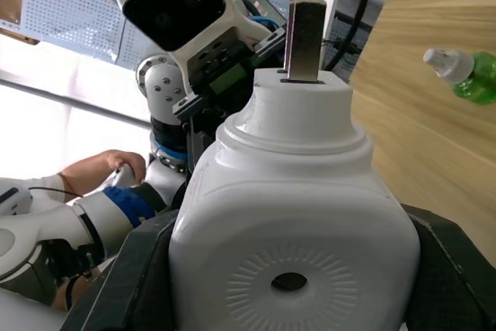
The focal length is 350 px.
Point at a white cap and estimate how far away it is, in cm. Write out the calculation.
Position in the image: (454, 66)
Edges: (424, 55), (471, 73)
Apparent size = √((471 − 424)² + (73 − 55)²) = 50 px
True size ≈ 4.8 cm
Depth = focal length × true size ÷ apparent size = 350 × 4.8 ÷ 50 = 33.6 cm
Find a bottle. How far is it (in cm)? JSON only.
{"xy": [480, 77], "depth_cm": 33.8}
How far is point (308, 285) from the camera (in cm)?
8.0
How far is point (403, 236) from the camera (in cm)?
7.2
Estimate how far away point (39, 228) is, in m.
0.28
